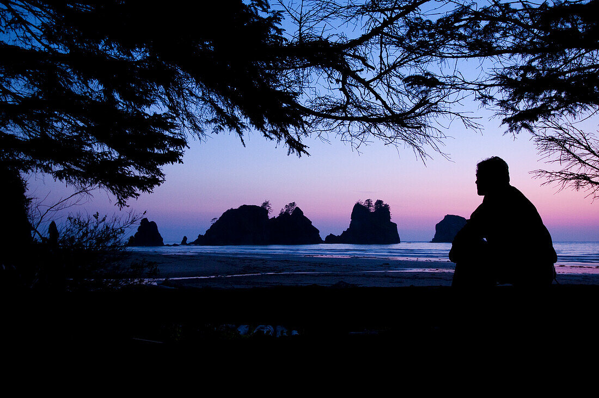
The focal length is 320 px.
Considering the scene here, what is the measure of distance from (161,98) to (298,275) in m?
12.2

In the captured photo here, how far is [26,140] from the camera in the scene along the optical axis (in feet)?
11.1

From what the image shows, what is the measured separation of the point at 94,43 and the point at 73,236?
249cm

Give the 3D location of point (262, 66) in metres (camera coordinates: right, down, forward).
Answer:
(-0.34, -1.23, 2.94)

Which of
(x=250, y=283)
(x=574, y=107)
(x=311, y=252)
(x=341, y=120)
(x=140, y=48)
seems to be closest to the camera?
(x=140, y=48)

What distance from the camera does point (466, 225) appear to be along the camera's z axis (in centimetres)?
263

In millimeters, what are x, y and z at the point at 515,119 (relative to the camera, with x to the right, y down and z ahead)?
(3194, -1173, 4684)

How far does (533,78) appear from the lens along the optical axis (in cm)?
412

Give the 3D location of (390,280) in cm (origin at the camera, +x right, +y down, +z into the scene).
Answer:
(390, 347, 1357)

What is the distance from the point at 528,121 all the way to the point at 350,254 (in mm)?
31310

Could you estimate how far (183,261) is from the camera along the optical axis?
22.0m

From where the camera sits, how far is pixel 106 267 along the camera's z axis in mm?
4512

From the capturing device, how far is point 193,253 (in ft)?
108

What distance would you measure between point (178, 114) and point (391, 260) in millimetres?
23973

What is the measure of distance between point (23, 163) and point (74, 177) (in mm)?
538

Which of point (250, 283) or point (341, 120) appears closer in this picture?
point (341, 120)

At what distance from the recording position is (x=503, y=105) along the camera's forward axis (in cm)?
462

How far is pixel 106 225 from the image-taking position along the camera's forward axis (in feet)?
14.9

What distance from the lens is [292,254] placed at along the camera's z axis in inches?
1344

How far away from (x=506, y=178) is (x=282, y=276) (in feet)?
40.3

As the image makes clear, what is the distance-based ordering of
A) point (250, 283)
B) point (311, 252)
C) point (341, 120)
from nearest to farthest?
point (341, 120) → point (250, 283) → point (311, 252)

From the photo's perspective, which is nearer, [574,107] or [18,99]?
[18,99]

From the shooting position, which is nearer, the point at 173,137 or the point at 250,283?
the point at 173,137
